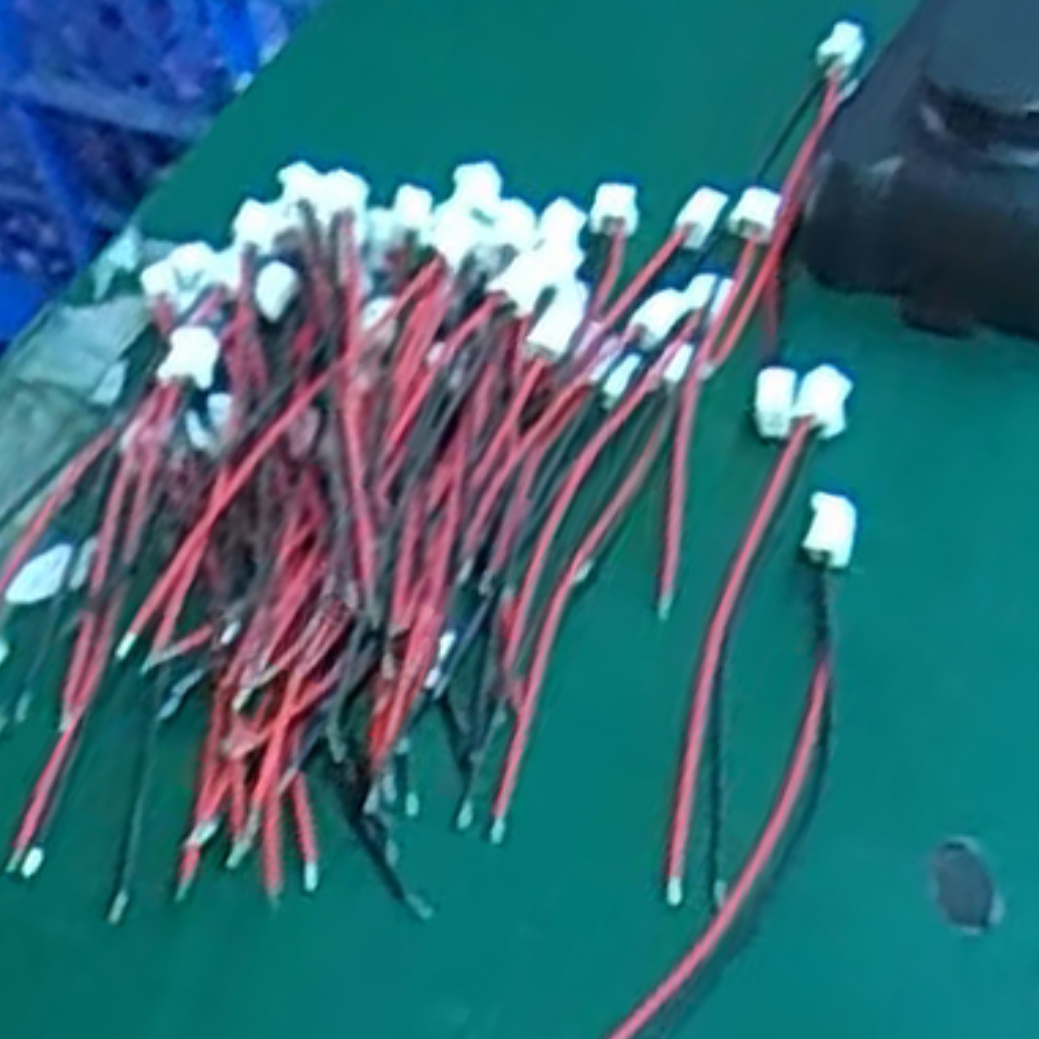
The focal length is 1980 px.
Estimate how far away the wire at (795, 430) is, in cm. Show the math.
Edges: (792, 370), (679, 906)
Actual size ≈ 6.2 cm
Size in pixels = √((792 - 679)² + (906 - 370)²) = 548 px
Depth = focal length · actual size / size in pixels = 1980 · 6.2 / 548 = 22.4 cm
